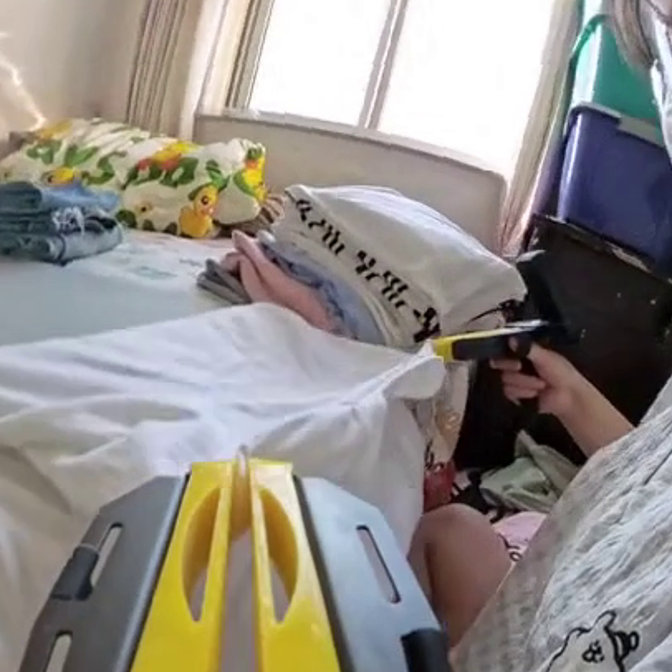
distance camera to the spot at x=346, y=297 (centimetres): 84
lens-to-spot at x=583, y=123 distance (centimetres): 134
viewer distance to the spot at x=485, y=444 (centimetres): 143
